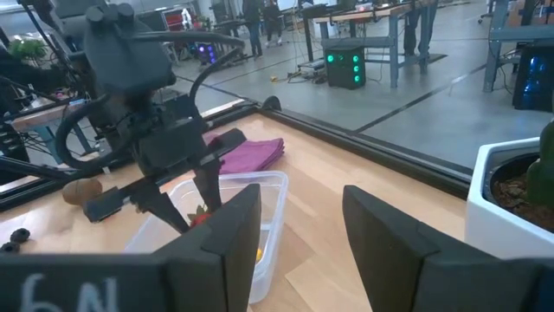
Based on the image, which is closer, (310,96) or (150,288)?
(150,288)

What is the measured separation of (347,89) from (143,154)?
137.54 inches

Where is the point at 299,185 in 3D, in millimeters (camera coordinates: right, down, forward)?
(40, 51, 483)

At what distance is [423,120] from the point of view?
241.6cm

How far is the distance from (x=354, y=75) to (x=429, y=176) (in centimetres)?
325.2

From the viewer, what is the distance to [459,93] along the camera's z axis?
2.772m

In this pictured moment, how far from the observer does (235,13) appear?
4.614 m

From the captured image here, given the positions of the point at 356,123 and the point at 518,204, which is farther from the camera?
the point at 356,123

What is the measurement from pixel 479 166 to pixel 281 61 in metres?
4.776

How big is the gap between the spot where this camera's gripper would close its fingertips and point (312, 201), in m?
0.333

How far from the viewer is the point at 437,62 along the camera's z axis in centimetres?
369.6

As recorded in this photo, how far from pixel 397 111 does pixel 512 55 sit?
1101 mm

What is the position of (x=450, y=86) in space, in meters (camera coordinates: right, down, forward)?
(1.870, -0.737, 2.990)

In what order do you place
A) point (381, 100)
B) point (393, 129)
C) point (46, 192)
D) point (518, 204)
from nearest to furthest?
point (518, 204), point (46, 192), point (393, 129), point (381, 100)

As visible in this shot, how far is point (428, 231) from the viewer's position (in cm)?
6.9

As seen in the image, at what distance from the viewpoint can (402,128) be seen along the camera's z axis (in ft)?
7.792

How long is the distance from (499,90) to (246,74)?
379.1cm

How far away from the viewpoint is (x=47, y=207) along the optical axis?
1.937ft

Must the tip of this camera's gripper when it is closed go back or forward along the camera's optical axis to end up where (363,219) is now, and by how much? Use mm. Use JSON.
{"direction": "back", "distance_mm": 22}

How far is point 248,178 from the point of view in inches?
15.47

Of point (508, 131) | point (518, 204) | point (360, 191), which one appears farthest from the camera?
point (508, 131)

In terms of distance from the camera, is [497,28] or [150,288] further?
[497,28]

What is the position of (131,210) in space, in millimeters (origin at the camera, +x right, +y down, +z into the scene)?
(-271, 103, 521)

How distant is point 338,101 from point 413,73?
1.178m

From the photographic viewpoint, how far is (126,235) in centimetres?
45.6

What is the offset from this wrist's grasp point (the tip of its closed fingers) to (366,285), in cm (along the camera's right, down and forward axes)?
(1.7, 2.2, -2.2)

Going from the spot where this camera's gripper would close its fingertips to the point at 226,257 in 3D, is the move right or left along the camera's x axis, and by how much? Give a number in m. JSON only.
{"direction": "left", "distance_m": 0.021}
